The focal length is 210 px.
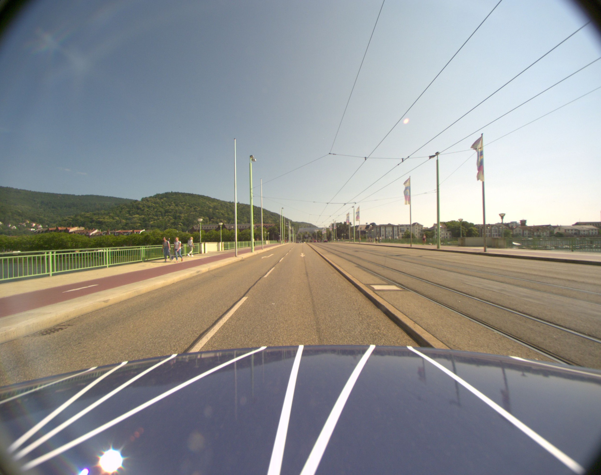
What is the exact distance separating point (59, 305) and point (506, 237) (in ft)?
100

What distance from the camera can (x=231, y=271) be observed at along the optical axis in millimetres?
11454

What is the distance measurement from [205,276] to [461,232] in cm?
2947

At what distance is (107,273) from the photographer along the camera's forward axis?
10205 mm

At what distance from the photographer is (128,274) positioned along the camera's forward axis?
31.8ft

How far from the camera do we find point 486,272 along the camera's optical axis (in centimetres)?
858

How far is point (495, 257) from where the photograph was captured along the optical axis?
16.1 meters

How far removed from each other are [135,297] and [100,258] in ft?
22.7

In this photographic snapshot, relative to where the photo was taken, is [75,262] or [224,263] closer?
[75,262]

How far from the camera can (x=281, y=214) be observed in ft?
184

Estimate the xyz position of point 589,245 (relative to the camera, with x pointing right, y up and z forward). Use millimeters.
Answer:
(20056, -398, 14734)

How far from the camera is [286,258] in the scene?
1778cm

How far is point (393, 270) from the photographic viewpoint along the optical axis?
9685 mm

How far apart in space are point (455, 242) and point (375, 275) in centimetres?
2545

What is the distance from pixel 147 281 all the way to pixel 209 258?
942 centimetres

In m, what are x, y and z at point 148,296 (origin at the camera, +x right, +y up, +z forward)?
(-4.85, -1.78, 6.67)

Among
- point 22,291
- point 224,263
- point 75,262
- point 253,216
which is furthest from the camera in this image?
point 253,216

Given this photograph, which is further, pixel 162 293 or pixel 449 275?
pixel 449 275

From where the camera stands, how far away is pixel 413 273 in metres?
8.73

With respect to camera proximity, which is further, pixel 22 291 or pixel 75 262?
pixel 75 262

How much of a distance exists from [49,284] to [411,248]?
31673mm

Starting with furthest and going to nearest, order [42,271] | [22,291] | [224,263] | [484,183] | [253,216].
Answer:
[253,216] → [484,183] → [224,263] → [42,271] → [22,291]

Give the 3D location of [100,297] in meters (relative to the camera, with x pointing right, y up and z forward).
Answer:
(-5.65, -1.62, 5.93)
